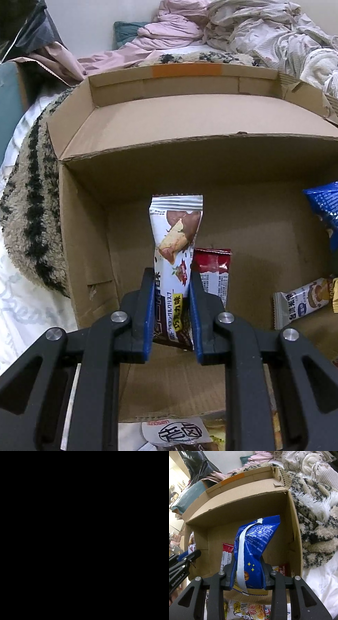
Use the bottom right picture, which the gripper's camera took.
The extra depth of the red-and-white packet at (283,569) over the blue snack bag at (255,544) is 8.2 cm.
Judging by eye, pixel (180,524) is 171.2 cm from the camera.
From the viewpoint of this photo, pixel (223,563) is 21.6 cm away.
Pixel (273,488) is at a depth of 11.8 cm.
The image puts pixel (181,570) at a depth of 8.0 cm.
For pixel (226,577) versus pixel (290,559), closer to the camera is pixel (226,577).
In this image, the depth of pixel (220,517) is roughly 18.4 cm.
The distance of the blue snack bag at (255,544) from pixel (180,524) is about 283.0 cm.
